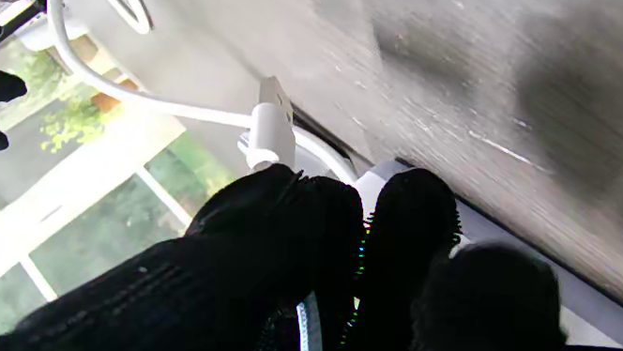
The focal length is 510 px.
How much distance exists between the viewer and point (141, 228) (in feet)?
2.451

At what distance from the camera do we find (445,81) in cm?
11.6

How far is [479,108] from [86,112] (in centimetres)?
87.7

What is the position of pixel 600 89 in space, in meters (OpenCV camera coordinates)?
(0.046, -0.013, 0.079)

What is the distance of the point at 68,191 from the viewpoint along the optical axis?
2.664ft

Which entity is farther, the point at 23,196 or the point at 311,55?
the point at 23,196

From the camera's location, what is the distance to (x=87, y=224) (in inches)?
30.38

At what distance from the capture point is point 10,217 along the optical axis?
0.813m

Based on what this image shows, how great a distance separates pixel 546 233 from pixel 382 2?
6.7cm

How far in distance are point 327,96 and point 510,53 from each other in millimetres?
101

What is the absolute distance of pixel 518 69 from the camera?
0.093m

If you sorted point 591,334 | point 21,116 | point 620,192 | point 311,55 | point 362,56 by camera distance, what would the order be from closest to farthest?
point 620,192
point 591,334
point 362,56
point 311,55
point 21,116

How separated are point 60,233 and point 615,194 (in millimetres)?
809

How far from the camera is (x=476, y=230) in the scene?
0.477 ft

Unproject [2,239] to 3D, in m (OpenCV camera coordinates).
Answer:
(-0.460, 0.099, 0.796)

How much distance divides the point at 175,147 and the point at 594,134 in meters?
0.762

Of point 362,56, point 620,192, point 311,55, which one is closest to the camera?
point 620,192

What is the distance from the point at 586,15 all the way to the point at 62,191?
85.3 cm

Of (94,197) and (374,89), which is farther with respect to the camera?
(94,197)

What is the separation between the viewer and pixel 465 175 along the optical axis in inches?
5.46

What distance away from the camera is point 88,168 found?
2.707ft

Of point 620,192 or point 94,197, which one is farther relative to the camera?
point 94,197

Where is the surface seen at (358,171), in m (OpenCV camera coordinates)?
(0.021, -0.001, 0.219)
